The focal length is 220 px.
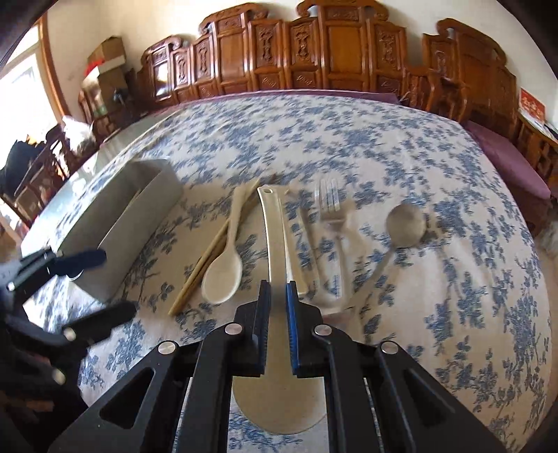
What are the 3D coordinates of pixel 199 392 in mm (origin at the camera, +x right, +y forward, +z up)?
(-22, 46, -45)

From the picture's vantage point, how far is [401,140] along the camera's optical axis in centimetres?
31.8

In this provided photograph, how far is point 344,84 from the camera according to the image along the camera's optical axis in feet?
3.048

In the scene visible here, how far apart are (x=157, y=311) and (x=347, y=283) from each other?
0.176 metres

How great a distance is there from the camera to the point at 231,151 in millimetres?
346

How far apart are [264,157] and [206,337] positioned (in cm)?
29.3

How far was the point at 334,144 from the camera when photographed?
318 mm

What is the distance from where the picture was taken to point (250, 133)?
38.7 cm

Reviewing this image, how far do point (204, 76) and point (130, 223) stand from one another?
4.879 ft

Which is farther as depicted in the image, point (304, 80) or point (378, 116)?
point (304, 80)

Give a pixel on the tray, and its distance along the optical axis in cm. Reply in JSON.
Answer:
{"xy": [133, 223], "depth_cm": 20.6}

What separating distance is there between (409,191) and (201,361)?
0.907 ft

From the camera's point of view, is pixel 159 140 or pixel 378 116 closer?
pixel 378 116

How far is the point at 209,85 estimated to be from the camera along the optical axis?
1.175 metres

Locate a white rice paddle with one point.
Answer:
(276, 237)

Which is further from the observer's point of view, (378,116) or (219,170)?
(378,116)

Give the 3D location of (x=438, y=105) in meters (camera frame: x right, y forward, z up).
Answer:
(0.515, 0.447, 0.417)

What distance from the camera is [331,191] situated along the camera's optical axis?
247 millimetres

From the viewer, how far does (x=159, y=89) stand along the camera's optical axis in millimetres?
1291
